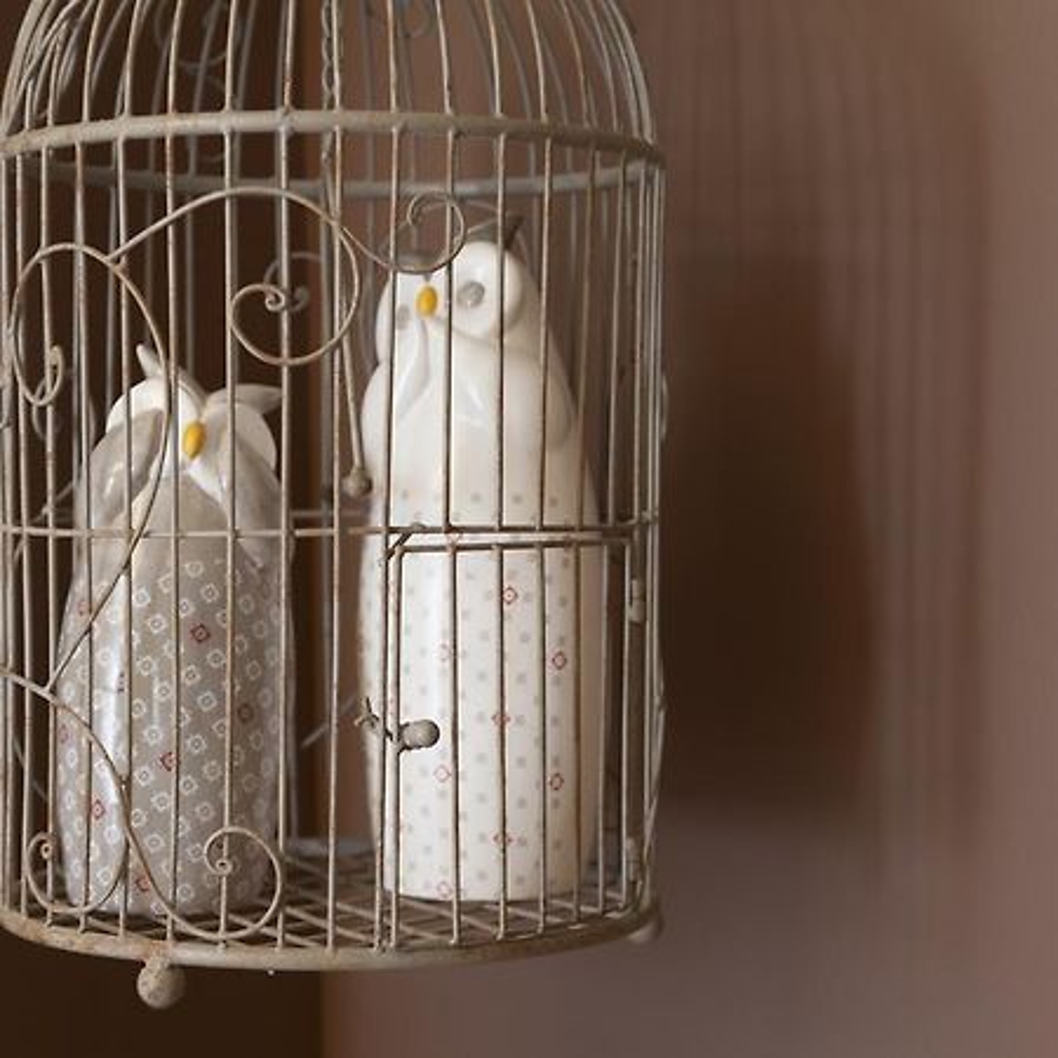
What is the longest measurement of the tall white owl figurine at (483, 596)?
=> 9.6 in
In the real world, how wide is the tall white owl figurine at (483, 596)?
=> 3.6 in
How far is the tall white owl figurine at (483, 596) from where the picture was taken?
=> 47.0 in
